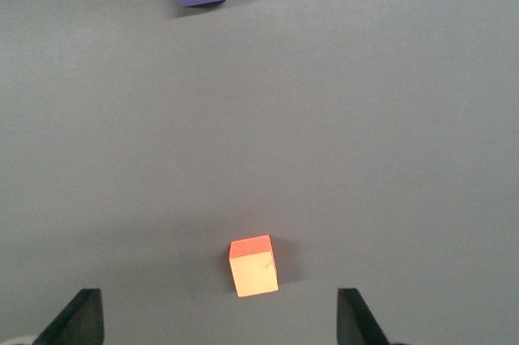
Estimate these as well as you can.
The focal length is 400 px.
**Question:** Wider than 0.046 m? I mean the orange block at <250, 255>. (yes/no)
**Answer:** Yes

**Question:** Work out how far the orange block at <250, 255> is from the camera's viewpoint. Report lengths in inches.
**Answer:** The depth is 22.5 in.

